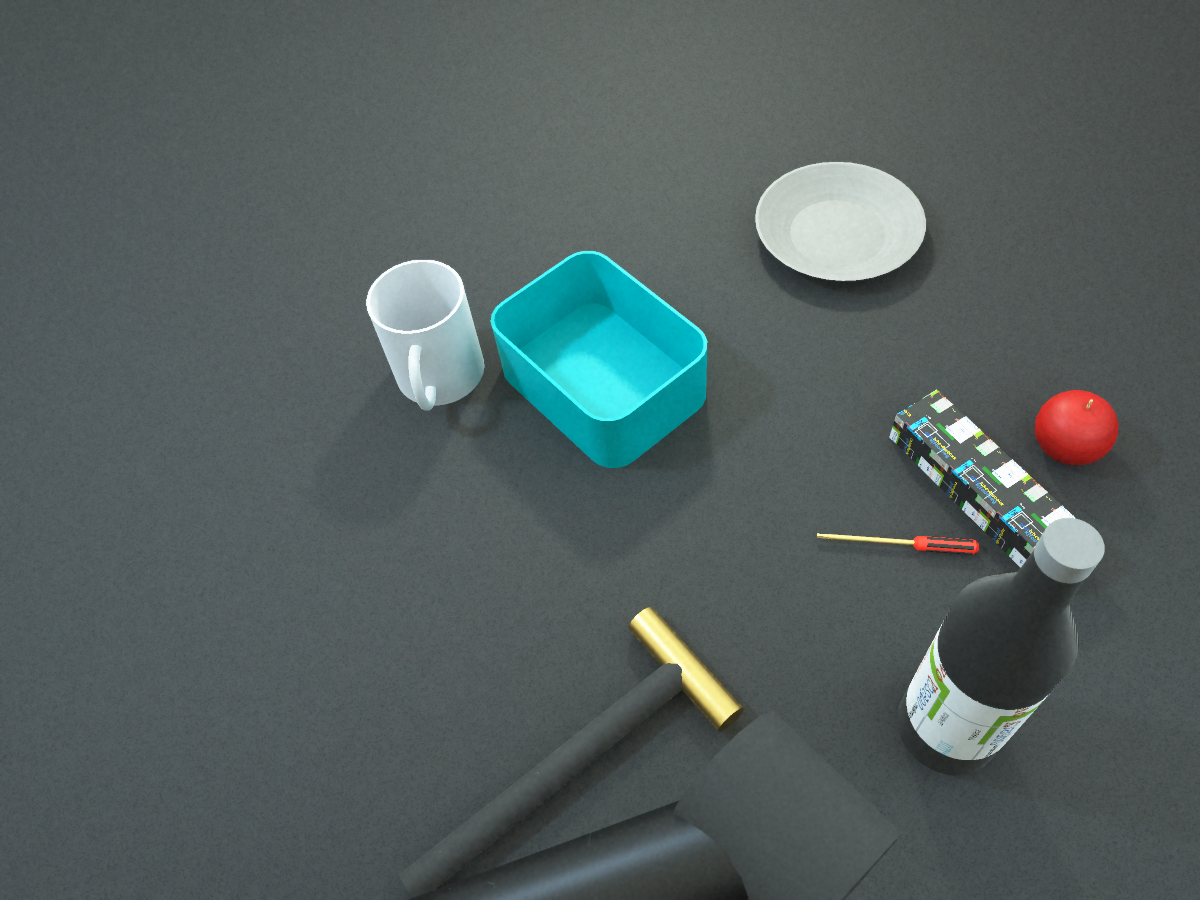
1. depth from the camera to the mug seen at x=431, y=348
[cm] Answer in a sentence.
Its depth is about 90.2 centimetres.
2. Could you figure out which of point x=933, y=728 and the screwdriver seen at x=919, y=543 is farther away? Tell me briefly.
Probably the screwdriver seen at x=919, y=543.
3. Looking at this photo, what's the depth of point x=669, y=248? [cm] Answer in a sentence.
It's roughly 106.5 centimetres from the lens.
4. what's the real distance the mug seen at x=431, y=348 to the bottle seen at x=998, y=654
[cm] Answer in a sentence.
It comes to 54.6 centimetres.
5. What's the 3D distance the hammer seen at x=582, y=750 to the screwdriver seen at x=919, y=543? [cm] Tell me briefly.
Estimated: 33.2 centimetres.
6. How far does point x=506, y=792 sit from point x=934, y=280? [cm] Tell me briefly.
Roughly 65.4 centimetres.
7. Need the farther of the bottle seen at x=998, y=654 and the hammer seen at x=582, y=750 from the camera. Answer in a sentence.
The hammer is further away.
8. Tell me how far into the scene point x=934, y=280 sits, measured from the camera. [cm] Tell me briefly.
Roughly 101.3 centimetres from the viewpoint.
